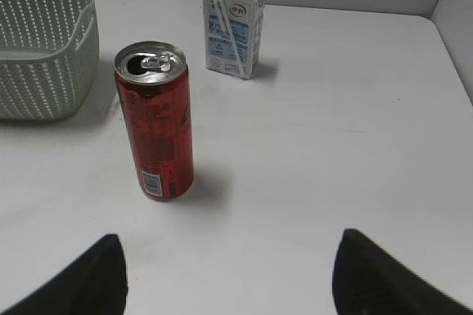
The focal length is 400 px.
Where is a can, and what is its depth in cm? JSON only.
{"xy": [151, 73], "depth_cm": 28.8}
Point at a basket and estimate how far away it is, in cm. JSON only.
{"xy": [35, 47], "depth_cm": 52.3}
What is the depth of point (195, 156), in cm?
42.3
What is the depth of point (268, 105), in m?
0.479
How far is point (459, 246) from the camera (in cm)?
36.7
